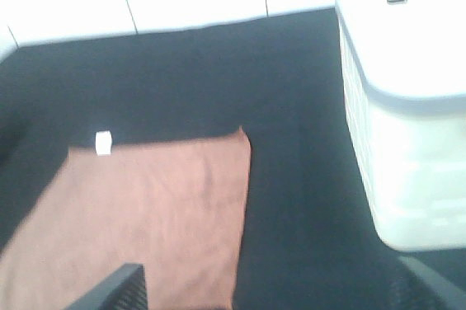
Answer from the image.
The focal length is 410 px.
**Question:** By how much, and which way, is the white plastic bin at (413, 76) off to the side of the gripper in centimeters?
**Answer:** right 13.7

**Question:** Estimate the camera's range to the white plastic bin. Give it in centimeters. Just the number.
**Answer:** 36.5

**Question:** What's the image-vertical offset of the white plastic bin from the gripper's line in the wrist camera in centimeters?
**Answer:** up 3.0

